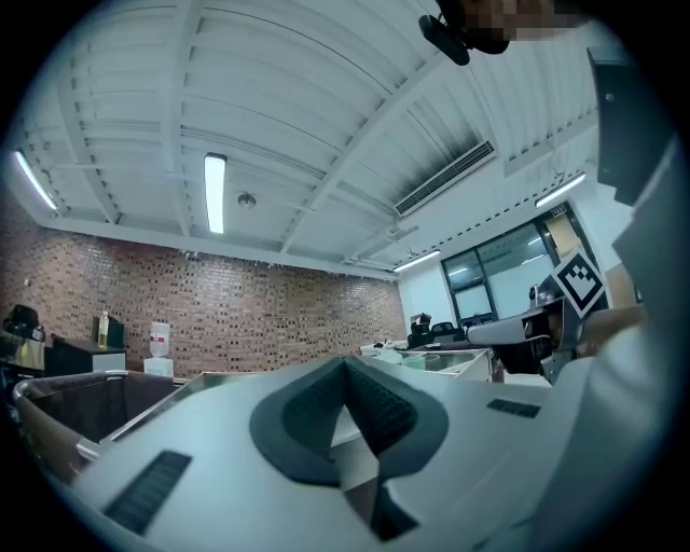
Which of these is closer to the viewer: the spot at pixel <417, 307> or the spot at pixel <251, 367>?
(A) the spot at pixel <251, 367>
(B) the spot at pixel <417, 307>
(A) the spot at pixel <251, 367>

